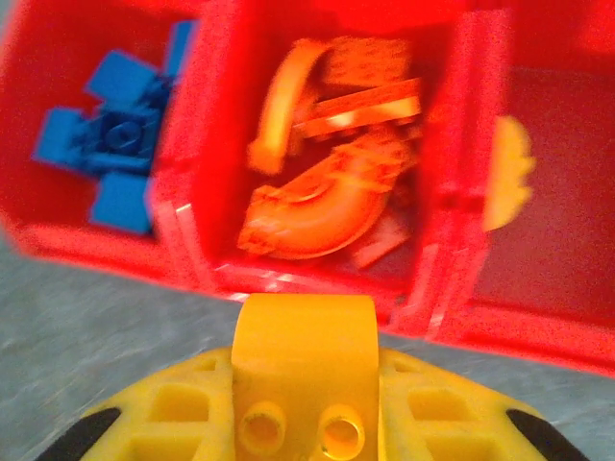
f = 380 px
### Straight-line distance, the yellow brick at (x=303, y=331) to the surface at (x=140, y=116)?
187 mm

### Straight-line distance, the surface at (x=145, y=232) to the surface at (x=300, y=317)?
157 mm

### Straight-line distance, the surface at (x=267, y=144) to the surface at (x=180, y=341)?
132 mm

### Straight-line distance, the surface at (x=578, y=386) to the surface at (x=487, y=324)?
77 mm

### So is the yellow brick at (x=303, y=331) further from the camera than 150 mm, would you say? True or false?
False

### I want to know how far the surface at (x=300, y=317) is from the camera.
87 mm

